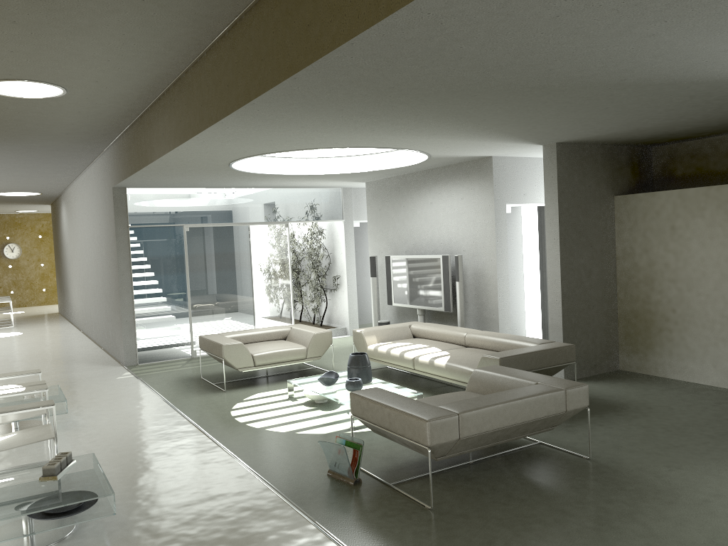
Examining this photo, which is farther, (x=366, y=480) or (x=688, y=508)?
(x=366, y=480)

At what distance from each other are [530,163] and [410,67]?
197 inches

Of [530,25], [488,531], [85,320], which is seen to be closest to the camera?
[530,25]

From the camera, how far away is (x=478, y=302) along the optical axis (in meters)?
8.35

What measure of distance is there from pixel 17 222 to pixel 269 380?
59.0ft

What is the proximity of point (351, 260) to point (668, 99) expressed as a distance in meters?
7.15

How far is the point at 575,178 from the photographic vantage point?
23.6 feet

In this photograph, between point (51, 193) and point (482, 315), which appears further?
point (51, 193)

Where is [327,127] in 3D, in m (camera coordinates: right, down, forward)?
(-0.32, -1.25, 5.43)

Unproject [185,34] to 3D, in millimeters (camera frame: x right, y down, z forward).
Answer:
(-1318, -1765, 4666)

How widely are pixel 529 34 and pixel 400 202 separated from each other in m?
6.62

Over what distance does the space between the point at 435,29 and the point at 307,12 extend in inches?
33.6

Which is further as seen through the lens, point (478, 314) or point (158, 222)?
point (158, 222)

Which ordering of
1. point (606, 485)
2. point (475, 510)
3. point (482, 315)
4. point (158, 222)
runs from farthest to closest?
point (158, 222), point (482, 315), point (606, 485), point (475, 510)

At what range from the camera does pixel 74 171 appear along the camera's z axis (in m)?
11.9

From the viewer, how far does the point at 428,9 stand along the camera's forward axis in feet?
9.02

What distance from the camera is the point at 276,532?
3.76 m

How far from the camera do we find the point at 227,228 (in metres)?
10.3

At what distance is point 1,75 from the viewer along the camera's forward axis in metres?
5.45

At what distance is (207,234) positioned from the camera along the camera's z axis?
10107 millimetres

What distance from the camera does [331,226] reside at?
1182 cm

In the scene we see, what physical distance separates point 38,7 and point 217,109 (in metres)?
1.37

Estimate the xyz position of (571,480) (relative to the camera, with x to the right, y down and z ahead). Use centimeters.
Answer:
(143, 142, 433)
